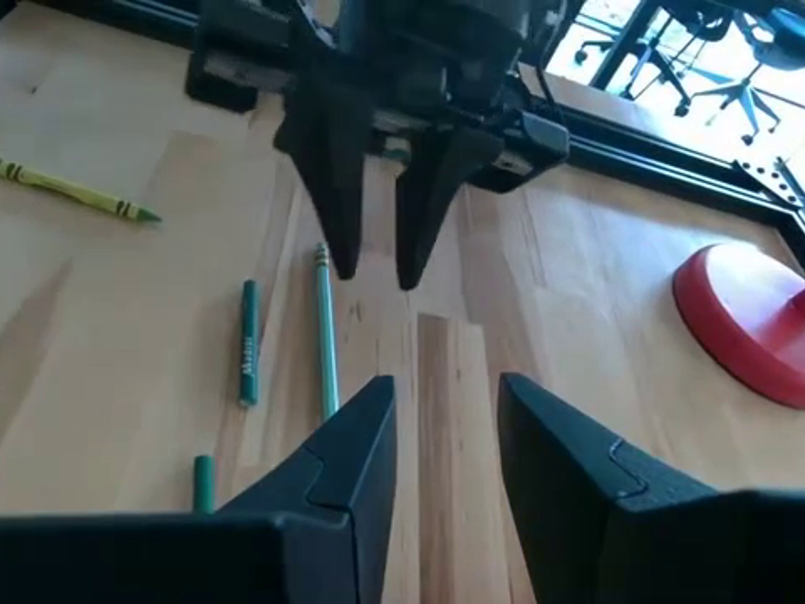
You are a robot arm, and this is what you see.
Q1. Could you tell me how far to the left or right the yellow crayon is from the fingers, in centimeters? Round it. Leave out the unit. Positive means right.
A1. -22

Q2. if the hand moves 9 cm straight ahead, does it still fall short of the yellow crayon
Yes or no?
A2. yes

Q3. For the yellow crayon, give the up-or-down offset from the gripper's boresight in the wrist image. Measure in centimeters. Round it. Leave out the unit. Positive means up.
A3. +2

